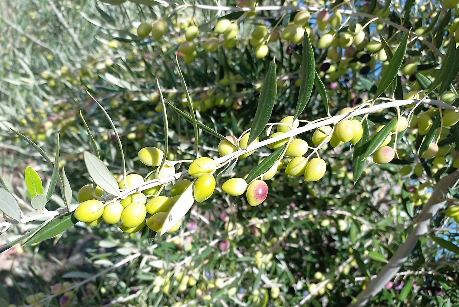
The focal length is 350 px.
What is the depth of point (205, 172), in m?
0.213
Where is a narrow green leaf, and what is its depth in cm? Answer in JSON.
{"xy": [191, 109], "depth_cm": 21.3}
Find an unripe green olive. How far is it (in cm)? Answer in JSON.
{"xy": [89, 211], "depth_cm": 20.7}
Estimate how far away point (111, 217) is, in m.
0.214
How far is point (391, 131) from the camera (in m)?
0.259
